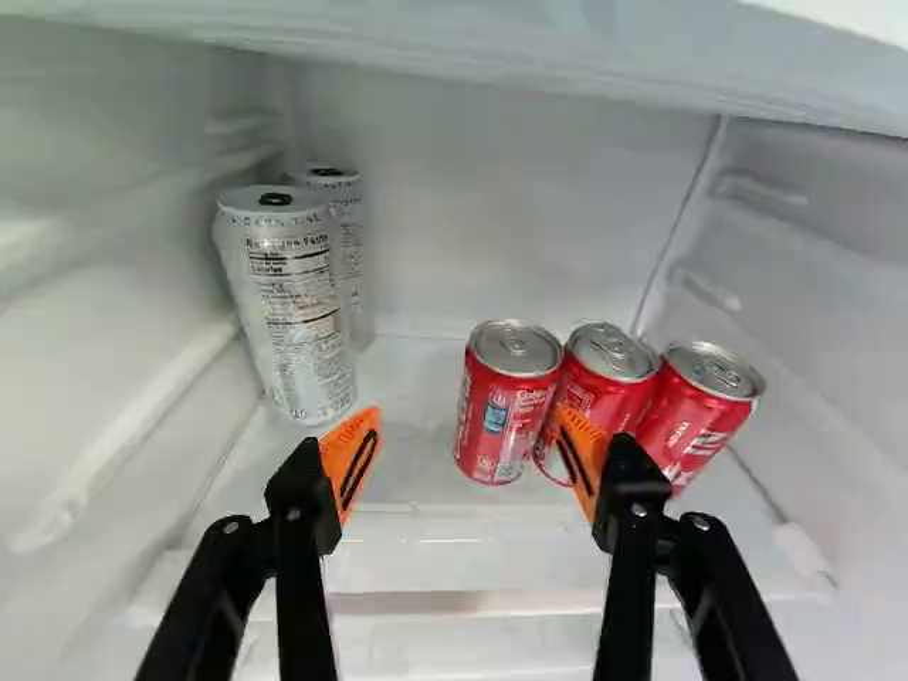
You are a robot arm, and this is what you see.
> Suppose the red soda can located at 512,355 gets carried past the silver can located at 275,233 to its far side. Would it go left or right across the image?
left
> Trading the positions of the silver can located at 275,233 and the red soda can located at 512,355, which of them, the silver can located at 275,233 or the red soda can located at 512,355, moves to the left?
the red soda can
> Which of the silver can located at 275,233 or the red soda can located at 512,355 would a wiper moving downward from the image's top border reach sooner?
the silver can
